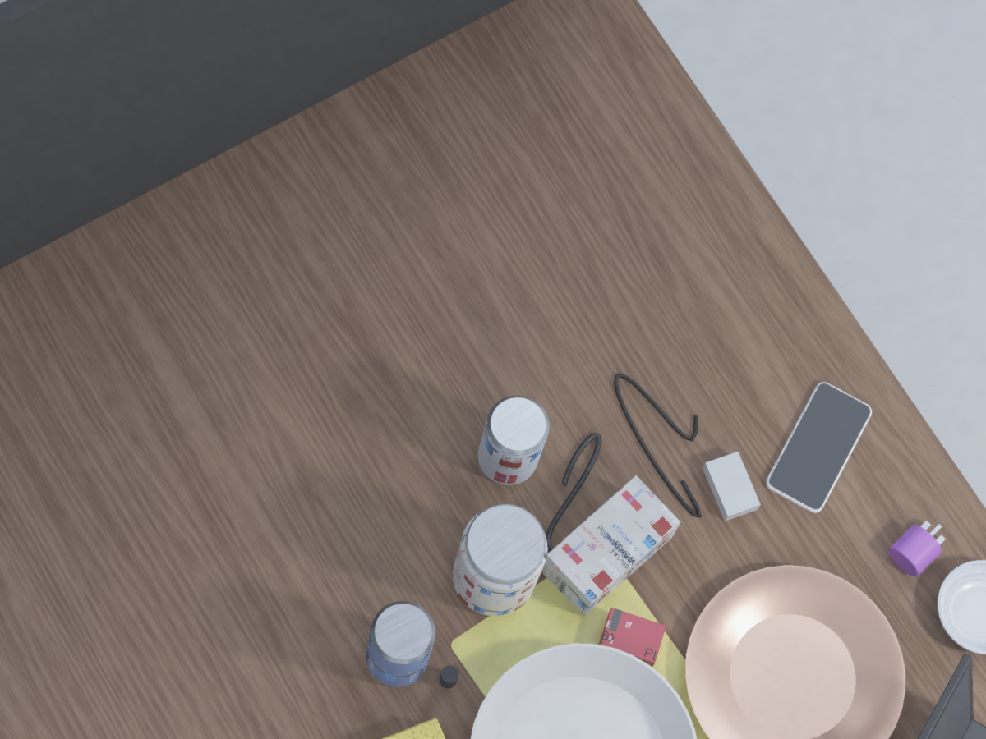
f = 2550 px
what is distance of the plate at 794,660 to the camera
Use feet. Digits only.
9.0
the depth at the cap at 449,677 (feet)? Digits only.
8.8
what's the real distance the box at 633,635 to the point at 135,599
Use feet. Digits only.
1.7
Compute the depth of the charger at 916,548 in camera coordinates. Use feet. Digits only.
9.0
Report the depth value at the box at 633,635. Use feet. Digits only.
8.9
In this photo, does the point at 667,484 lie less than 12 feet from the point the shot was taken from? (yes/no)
Yes
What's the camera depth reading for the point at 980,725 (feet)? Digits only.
8.9
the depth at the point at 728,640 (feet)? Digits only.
9.0
